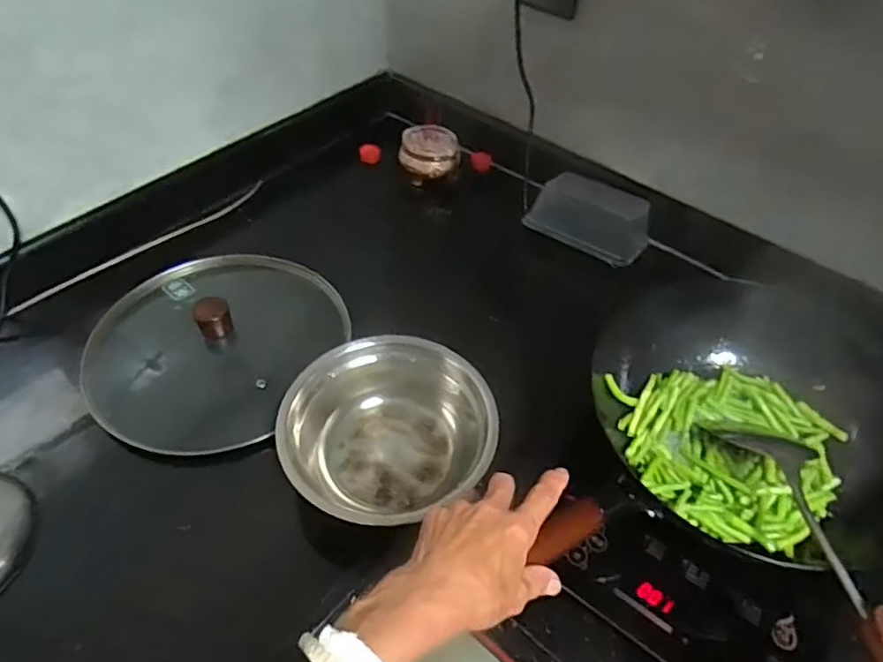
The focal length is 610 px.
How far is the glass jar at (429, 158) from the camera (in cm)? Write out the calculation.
Edge pixels: (398, 155), (461, 155)
Real size ~ 10.0 cm
Size in the image = 461 - 398 = 63 px
Distance from the camera = focal length * real size / size in the image = 610 * 10.0 / 63 = 96.8 cm
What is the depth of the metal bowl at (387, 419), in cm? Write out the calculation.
Edge pixels: (275, 431), (499, 431)
Real size ~ 22.8 cm
Size in the image = 499 - 275 = 224 px
Distance from the camera = focal length * real size / size in the image = 610 * 22.8 / 224 = 62.1 cm
